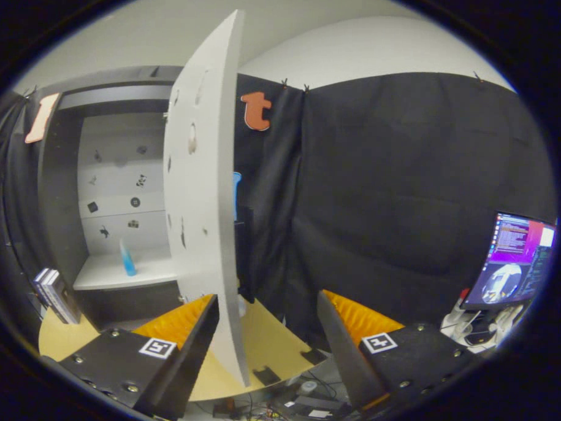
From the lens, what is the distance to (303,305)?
1.221m

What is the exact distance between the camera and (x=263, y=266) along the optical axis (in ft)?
3.976

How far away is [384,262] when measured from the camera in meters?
0.788

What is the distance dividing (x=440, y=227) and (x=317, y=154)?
0.718 m

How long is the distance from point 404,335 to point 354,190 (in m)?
0.882

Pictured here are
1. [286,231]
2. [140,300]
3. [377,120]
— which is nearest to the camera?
[140,300]

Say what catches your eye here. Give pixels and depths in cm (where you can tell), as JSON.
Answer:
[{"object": "counter", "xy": [263, 345], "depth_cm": 56.2}, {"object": "cabinet door", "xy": [205, 192]}, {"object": "books", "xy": [55, 293]}, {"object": "bottle", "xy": [127, 259], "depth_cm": 43.7}]

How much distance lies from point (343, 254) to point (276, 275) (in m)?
0.543

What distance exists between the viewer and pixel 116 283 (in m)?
0.372

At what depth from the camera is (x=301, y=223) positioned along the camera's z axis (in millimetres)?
1140

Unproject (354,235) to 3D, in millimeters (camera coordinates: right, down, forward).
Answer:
(350, 130, 895)

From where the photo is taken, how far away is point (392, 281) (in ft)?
2.475

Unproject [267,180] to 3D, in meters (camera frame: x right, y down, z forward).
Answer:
(-0.067, -0.181, 1.053)

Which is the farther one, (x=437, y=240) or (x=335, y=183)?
(x=335, y=183)

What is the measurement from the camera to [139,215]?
0.643m

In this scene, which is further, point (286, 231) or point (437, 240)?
point (286, 231)

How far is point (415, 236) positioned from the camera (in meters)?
0.679

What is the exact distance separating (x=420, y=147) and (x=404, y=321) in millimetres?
887
